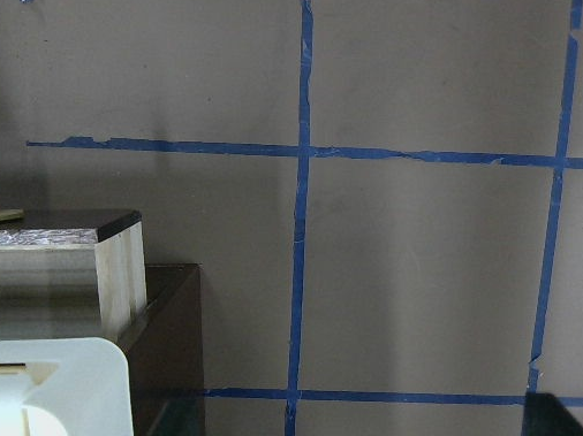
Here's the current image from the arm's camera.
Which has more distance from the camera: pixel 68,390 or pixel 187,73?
pixel 187,73
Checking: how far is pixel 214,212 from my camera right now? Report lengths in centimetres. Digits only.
50.1
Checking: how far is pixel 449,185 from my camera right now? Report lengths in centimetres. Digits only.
49.2
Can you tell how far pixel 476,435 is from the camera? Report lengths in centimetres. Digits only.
53.5
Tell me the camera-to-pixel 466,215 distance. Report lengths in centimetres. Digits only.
49.6
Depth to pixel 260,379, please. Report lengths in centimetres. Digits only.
52.8
